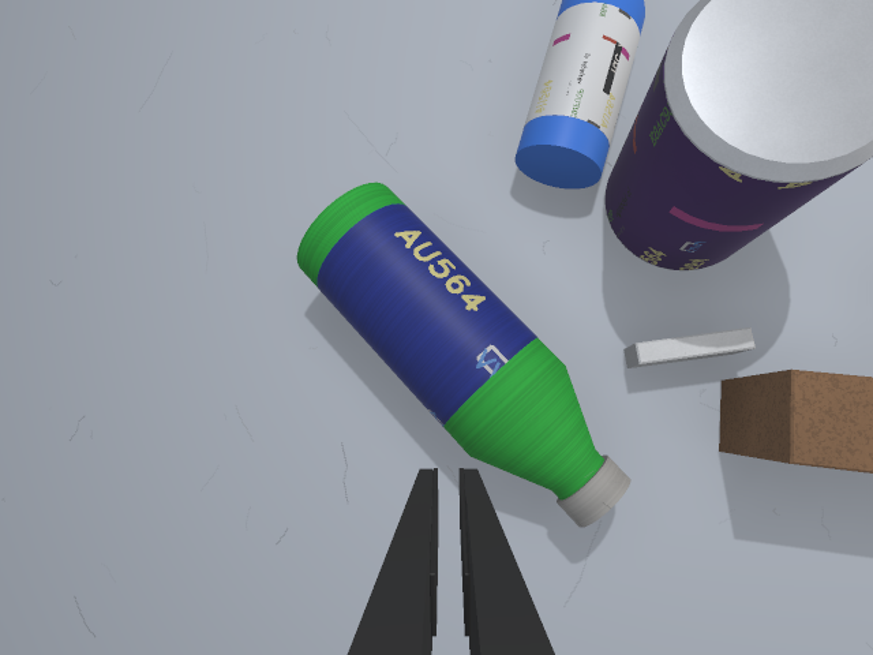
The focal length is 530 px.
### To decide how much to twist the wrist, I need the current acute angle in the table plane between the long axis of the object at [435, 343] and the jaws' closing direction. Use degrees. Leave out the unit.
48

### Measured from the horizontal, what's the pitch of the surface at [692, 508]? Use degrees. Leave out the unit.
0

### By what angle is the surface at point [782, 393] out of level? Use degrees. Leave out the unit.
90

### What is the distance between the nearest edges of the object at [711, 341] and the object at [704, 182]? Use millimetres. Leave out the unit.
34

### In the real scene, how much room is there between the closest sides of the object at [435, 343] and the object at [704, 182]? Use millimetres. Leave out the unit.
68

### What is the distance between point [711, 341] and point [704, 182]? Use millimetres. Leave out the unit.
85

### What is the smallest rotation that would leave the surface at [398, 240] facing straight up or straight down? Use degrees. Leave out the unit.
26

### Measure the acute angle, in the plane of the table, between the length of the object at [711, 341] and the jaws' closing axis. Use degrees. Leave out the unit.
7

